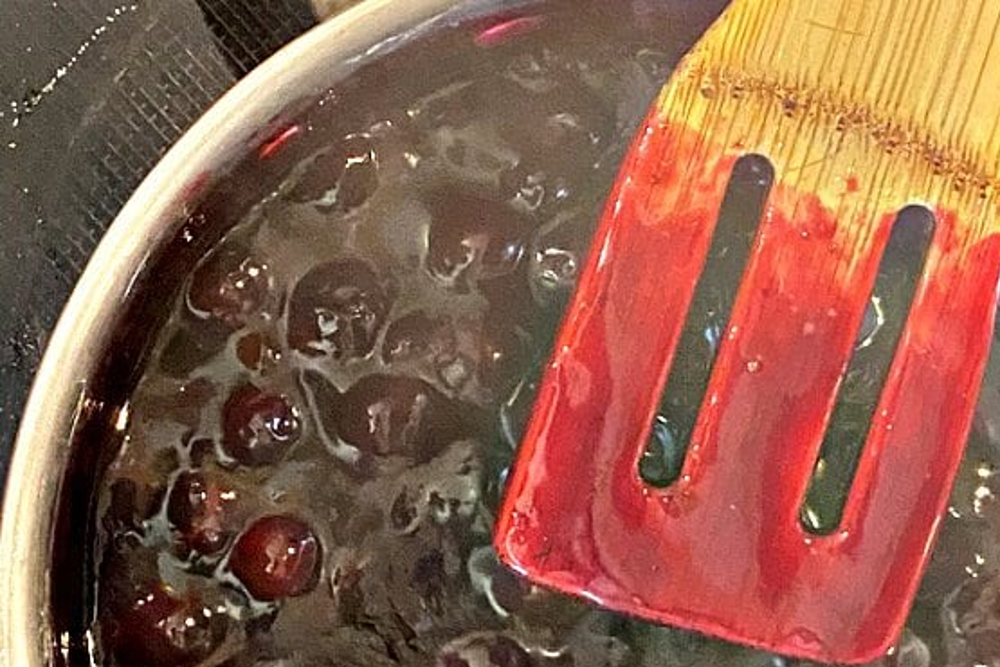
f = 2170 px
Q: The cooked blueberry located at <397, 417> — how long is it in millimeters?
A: 18 millimeters or so.
